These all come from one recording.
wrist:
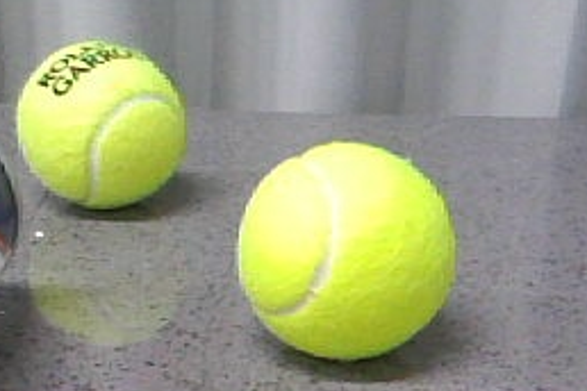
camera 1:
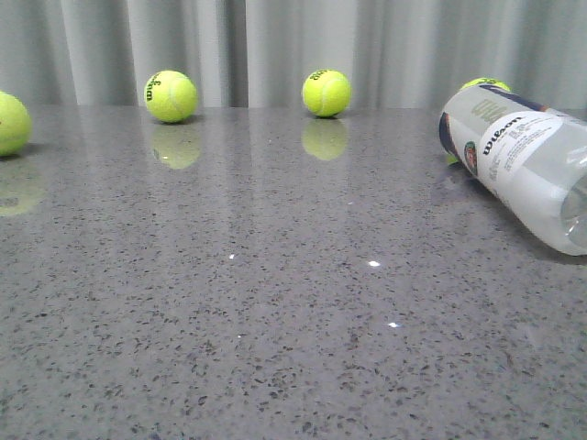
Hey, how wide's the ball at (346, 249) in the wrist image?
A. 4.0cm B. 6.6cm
B
